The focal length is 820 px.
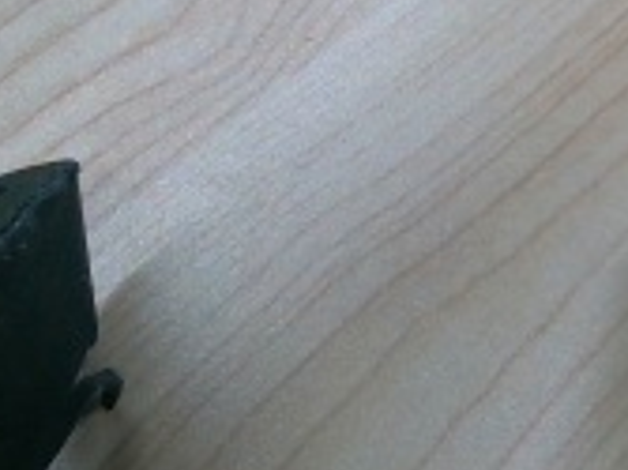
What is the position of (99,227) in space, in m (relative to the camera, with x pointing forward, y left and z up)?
(0.108, 0.028, 0.001)

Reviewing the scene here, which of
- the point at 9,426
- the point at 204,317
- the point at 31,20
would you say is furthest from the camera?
the point at 31,20

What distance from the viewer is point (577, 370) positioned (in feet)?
0.322

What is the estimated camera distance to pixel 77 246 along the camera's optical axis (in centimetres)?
8.8

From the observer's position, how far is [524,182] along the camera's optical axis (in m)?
0.109

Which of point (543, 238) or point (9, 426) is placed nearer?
point (9, 426)

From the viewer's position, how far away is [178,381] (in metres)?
0.099

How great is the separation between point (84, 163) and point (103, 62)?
1.7cm

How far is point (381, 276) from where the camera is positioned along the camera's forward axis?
10.4cm

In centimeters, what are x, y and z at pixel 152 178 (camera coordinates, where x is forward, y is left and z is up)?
(11.1, 2.2, 0.8)

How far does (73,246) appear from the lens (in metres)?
0.087

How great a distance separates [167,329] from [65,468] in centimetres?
2.0

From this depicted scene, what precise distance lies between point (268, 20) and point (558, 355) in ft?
0.208

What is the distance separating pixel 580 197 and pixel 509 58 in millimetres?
24

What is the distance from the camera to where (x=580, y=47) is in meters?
0.118

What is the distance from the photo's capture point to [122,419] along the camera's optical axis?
0.321 ft

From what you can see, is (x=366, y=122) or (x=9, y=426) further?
(x=366, y=122)

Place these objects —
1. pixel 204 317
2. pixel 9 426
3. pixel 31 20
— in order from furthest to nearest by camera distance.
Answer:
pixel 31 20 > pixel 204 317 > pixel 9 426

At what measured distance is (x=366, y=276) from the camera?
0.104 meters

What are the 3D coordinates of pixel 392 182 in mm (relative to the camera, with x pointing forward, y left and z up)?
(110, -11, 7)

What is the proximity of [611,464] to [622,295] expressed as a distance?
0.84 inches

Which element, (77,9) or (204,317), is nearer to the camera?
(204,317)
